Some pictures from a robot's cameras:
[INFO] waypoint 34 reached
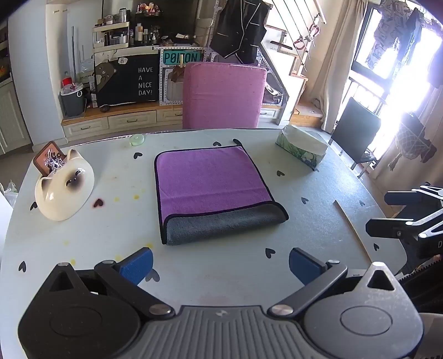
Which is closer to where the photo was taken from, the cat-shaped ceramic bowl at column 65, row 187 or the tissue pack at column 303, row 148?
The cat-shaped ceramic bowl.
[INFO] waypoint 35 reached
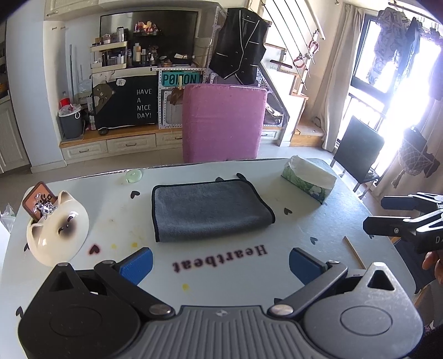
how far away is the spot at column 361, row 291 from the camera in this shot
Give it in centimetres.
6.0 centimeters.
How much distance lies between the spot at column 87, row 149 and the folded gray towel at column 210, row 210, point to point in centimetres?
176.2 centimeters.
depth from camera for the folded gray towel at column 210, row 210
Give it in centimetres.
52.9 centimeters.
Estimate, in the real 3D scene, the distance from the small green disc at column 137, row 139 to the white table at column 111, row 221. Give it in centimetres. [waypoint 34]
30.9 centimeters.
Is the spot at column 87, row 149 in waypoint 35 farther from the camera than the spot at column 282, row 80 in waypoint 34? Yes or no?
No.
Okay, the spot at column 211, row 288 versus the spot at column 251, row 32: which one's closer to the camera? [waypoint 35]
The spot at column 211, row 288.
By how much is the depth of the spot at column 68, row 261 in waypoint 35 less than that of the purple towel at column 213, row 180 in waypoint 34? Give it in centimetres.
19.1 centimeters.
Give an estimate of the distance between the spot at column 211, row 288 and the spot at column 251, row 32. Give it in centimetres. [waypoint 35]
187.1 centimeters.
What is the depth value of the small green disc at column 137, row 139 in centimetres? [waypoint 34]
61.0 centimeters.
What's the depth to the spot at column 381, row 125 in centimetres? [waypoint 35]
188.3 centimeters.
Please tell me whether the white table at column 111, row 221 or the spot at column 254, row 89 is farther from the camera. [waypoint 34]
The spot at column 254, row 89.
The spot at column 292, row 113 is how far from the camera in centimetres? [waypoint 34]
233.0 centimeters.
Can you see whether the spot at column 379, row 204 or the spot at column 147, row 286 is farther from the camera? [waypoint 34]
The spot at column 379, row 204.
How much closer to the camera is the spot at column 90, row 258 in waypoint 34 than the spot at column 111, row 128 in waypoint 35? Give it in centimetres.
133.4 centimeters.
